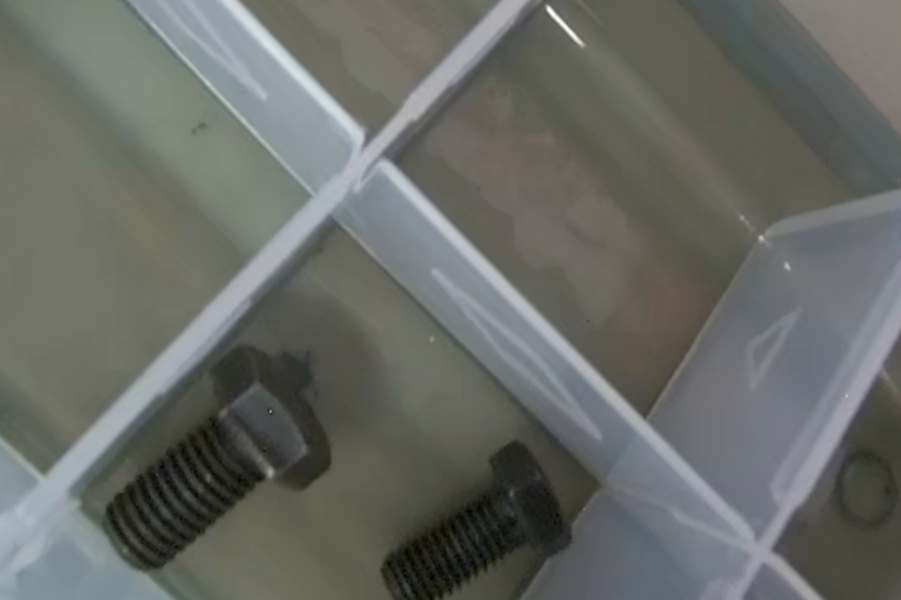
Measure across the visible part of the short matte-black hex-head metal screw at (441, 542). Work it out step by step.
Real size ≈ 3.3 cm
Edges: (382, 572), (551, 488)
Apparent size = √((551 - 382)² + (572 - 488)²) = 189 px
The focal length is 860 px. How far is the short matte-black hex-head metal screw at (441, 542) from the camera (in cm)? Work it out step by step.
Distance from the camera = focal length · real size / apparent size = 860 · 3.3 / 189 = 15.0 cm
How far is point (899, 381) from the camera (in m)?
0.19
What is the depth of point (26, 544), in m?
0.10
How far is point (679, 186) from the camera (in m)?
0.18
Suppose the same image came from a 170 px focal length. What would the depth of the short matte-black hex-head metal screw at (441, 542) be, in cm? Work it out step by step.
Distance from the camera = focal length · real size / apparent size = 170 · 3.3 / 189 = 3.0 cm
